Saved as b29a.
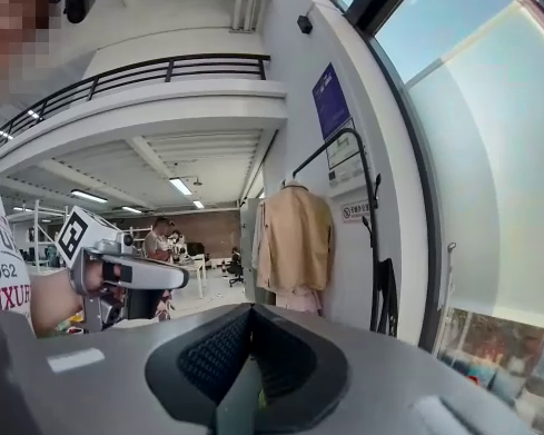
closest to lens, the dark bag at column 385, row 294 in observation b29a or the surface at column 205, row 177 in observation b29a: dark bag at column 385, row 294 in observation b29a
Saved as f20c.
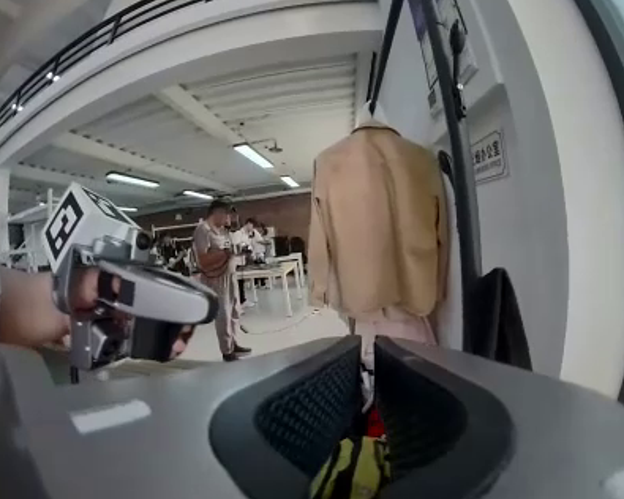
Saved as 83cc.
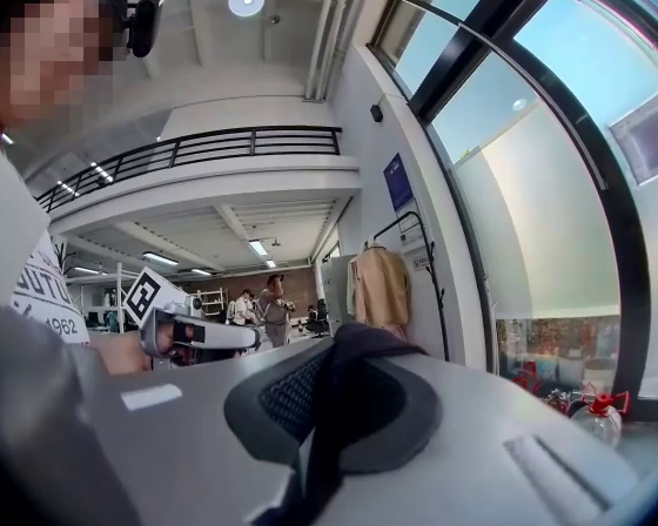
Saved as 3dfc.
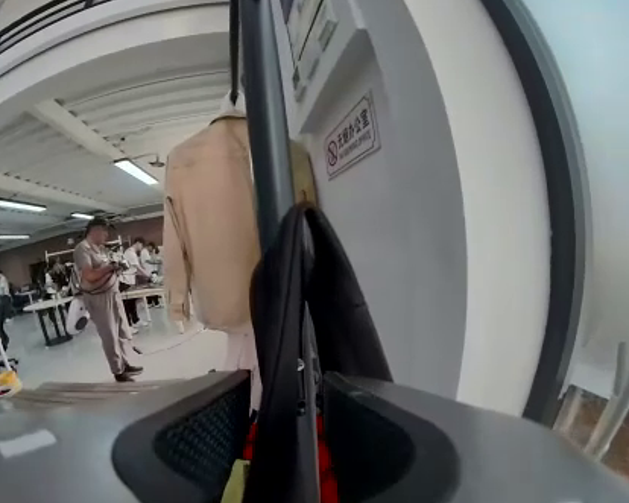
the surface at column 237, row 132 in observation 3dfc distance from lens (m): 0.72
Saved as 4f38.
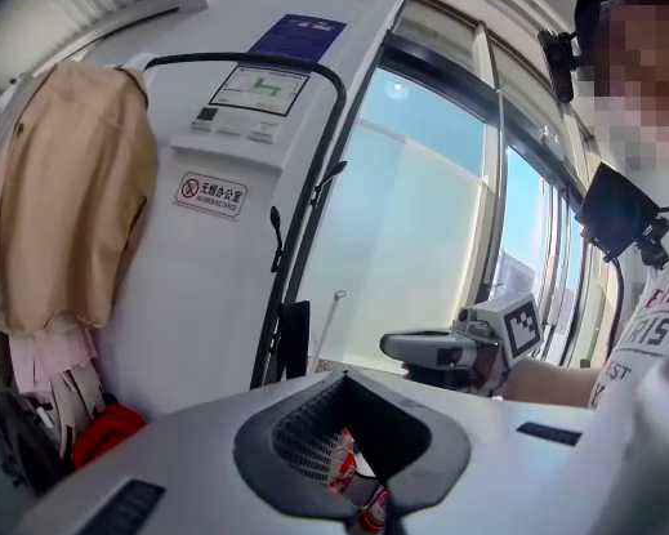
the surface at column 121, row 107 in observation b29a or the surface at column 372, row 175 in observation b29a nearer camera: surface at column 372, row 175 in observation b29a
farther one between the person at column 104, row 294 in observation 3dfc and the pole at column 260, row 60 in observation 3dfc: person
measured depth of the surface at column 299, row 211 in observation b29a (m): 1.18
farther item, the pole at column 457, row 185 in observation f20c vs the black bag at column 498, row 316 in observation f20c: pole
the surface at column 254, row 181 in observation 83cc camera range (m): 2.06
